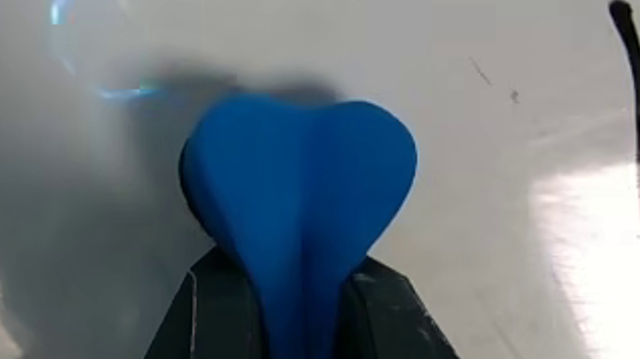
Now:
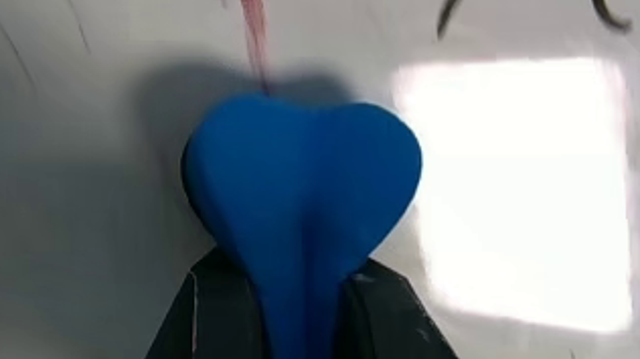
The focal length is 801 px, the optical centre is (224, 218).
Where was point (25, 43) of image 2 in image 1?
out of view
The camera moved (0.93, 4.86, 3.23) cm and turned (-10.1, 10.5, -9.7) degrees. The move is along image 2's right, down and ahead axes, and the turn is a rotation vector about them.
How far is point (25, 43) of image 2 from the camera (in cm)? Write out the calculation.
In image 1: out of view, so can't triangulate
Estimated depth ≈ 12.3 cm
